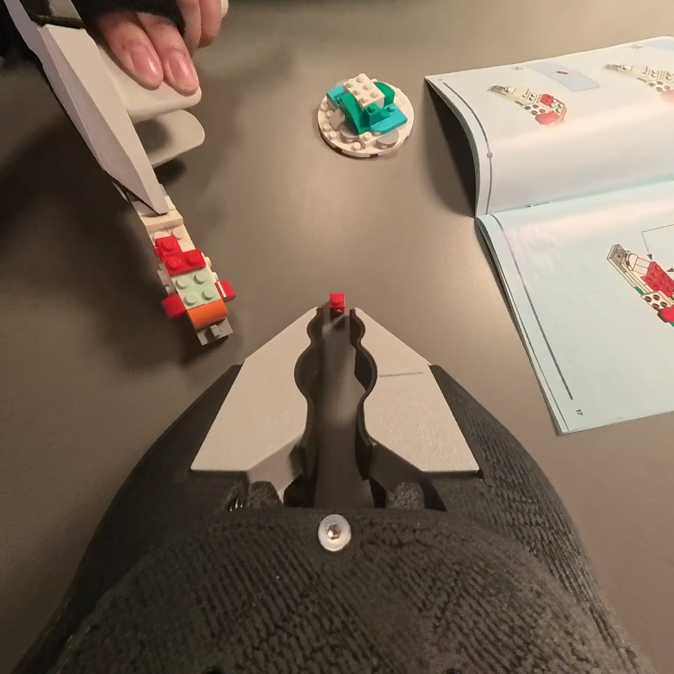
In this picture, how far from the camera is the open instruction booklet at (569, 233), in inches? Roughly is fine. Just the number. 6
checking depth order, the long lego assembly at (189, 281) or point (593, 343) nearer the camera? long lego assembly at (189, 281)
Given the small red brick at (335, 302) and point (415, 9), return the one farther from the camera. point (415, 9)
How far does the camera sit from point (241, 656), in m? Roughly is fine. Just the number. 0.04
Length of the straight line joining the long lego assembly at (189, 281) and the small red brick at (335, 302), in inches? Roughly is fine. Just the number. 3
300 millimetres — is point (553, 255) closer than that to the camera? Yep.
